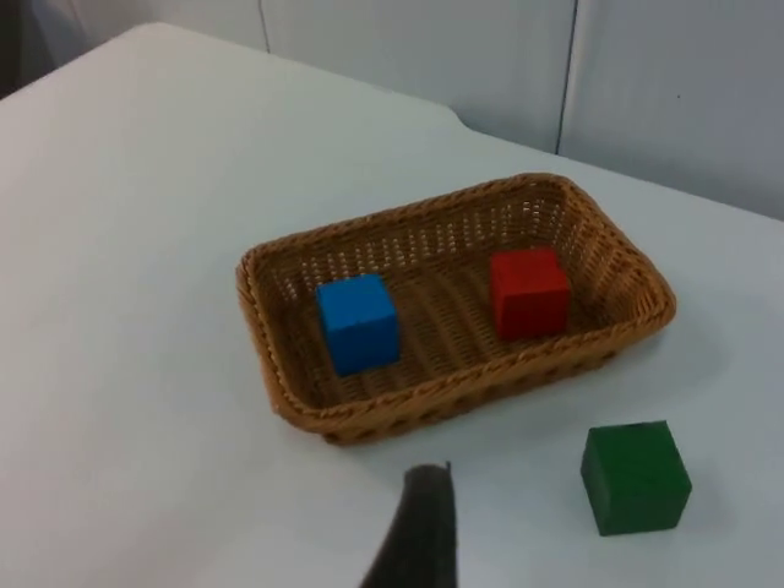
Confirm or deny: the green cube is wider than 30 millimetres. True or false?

true

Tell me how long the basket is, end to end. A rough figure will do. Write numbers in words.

two hundred eighty-seven millimetres

